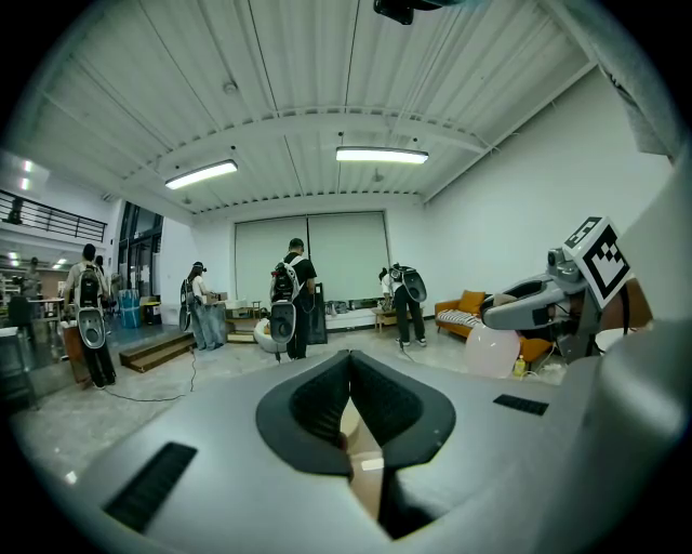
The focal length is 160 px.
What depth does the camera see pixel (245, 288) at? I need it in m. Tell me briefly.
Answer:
Relative to the camera, pixel (245, 288) sits at a depth of 3.63 m.
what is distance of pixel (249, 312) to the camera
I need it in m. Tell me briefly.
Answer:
Seen from the camera, pixel (249, 312) lies at a depth of 3.30 m.
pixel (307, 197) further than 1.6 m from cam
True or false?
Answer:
true
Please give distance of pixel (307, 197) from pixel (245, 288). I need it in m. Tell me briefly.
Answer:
Pixel (245, 288) lies at a distance from pixel (307, 197) of about 2.67 m.
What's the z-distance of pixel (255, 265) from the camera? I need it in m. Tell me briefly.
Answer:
The camera is separated from pixel (255, 265) by 3.68 m.
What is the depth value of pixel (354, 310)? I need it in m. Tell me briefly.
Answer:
The range from the camera to pixel (354, 310) is 3.69 m.
